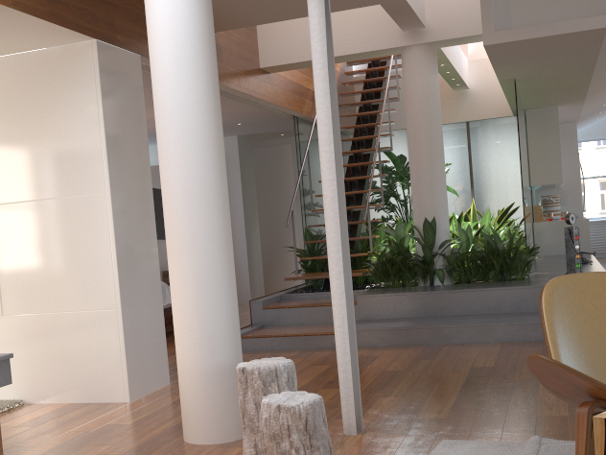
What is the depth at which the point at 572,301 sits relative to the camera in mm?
3336

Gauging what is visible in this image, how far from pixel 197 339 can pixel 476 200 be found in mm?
8621

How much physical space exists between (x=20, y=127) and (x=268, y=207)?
7776 millimetres

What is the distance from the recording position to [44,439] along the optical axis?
4.41 metres

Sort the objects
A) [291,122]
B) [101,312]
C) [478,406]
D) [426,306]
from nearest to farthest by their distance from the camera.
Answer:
[478,406] → [101,312] → [426,306] → [291,122]

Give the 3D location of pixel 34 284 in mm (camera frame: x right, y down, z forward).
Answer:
(-1744, 370, 5434)

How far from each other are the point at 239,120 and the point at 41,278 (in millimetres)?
5213

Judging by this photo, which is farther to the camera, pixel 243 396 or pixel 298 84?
pixel 298 84

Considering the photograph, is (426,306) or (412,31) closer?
(426,306)

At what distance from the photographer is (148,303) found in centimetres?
562

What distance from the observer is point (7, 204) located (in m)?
5.48

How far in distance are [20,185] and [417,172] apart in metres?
3.84

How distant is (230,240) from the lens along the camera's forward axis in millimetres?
4172

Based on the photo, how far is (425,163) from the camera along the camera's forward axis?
7.93 meters

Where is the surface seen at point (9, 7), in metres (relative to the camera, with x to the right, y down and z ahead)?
(-1.52, -1.14, 4.39)

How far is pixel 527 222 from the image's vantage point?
9257mm

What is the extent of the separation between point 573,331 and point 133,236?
312 centimetres

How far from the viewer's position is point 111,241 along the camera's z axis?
527cm

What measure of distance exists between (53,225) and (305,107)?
4905mm

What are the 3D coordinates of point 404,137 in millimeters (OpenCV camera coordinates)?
(1440, -1276, 12367)

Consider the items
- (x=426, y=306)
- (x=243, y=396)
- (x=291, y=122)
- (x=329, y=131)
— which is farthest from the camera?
(x=291, y=122)

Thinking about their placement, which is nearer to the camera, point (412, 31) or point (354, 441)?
point (354, 441)

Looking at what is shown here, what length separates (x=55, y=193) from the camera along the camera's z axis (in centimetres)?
537
